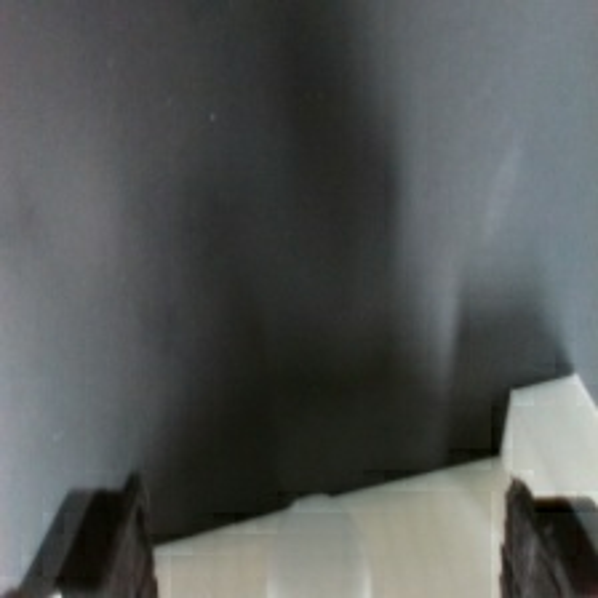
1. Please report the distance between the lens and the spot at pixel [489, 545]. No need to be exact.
4 inches.
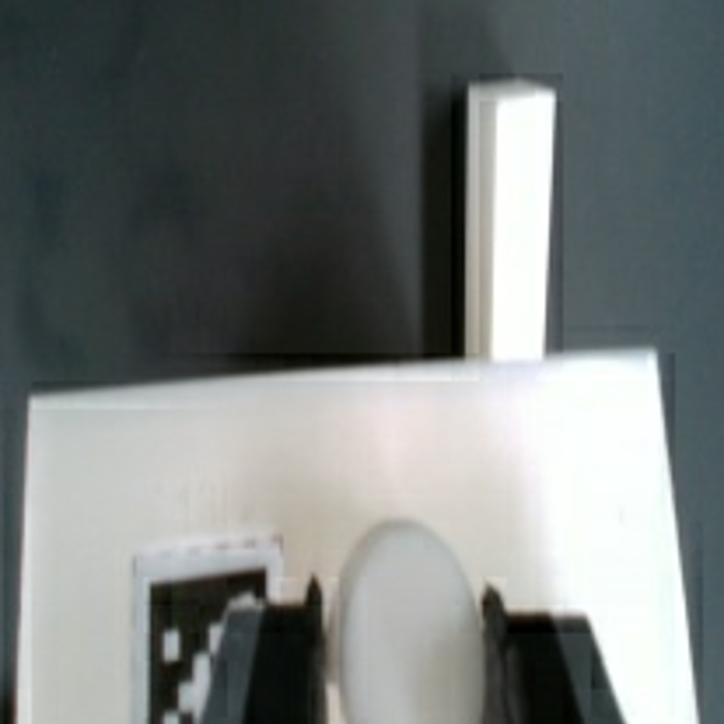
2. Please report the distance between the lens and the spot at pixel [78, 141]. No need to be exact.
8 inches.
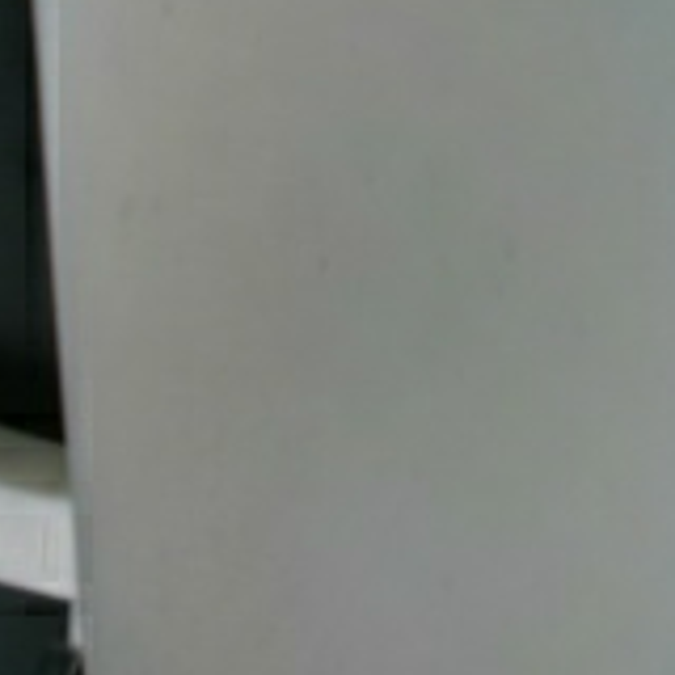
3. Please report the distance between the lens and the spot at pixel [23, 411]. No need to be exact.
10 inches.
